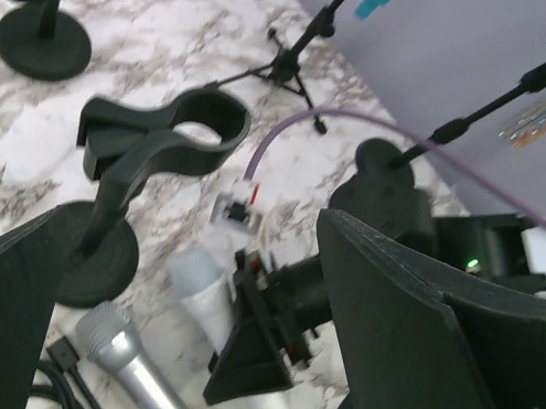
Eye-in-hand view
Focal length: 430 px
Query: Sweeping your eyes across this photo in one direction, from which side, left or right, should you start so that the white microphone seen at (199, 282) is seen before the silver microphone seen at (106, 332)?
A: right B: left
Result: A
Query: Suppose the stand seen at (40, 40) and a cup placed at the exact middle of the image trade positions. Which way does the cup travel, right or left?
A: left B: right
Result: A
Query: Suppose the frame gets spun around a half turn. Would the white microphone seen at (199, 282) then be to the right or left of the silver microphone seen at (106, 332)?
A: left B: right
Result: A
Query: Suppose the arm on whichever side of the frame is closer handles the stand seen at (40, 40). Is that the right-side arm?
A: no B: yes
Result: A
